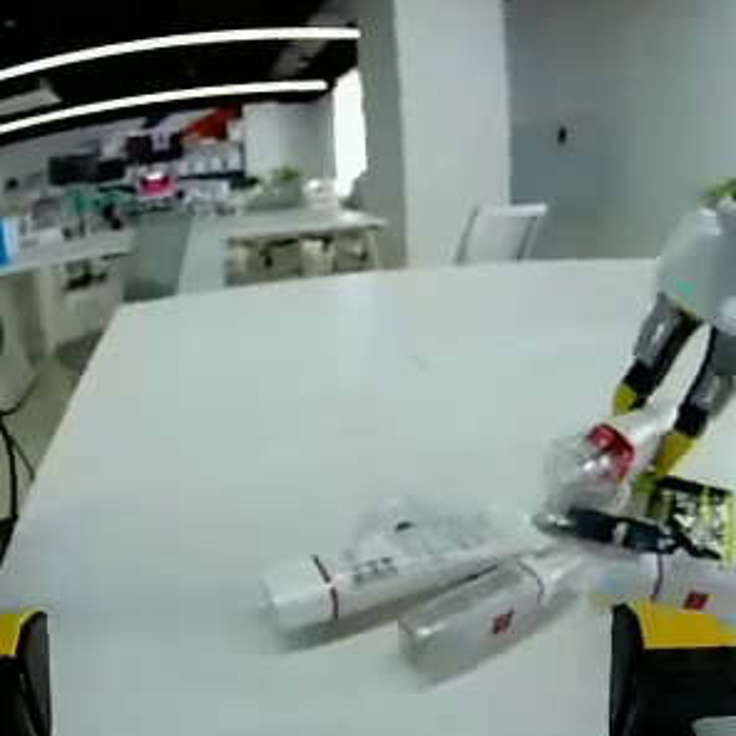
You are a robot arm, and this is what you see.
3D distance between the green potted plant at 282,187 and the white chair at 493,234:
306.9 centimetres
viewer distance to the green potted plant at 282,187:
405.3 centimetres
